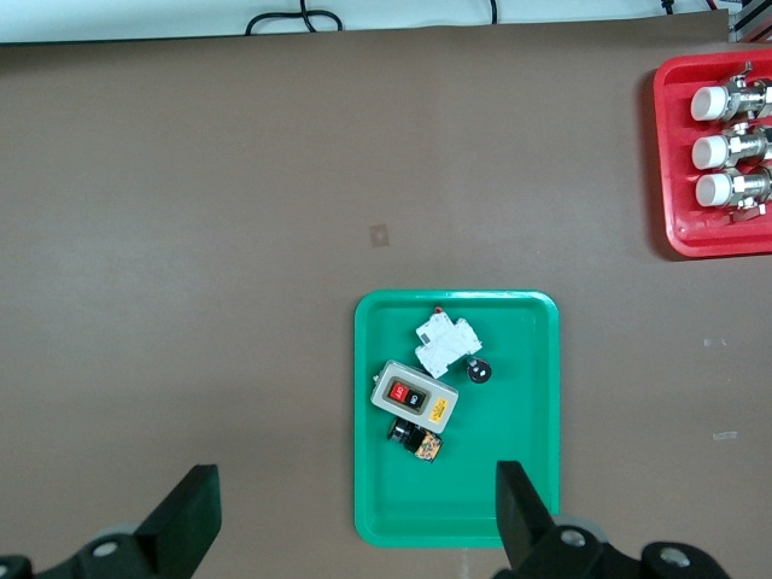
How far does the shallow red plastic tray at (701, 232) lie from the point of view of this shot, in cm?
62.3

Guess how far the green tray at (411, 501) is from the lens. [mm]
622

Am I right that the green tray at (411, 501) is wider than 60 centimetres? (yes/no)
no

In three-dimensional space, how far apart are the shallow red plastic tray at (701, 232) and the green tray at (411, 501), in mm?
530

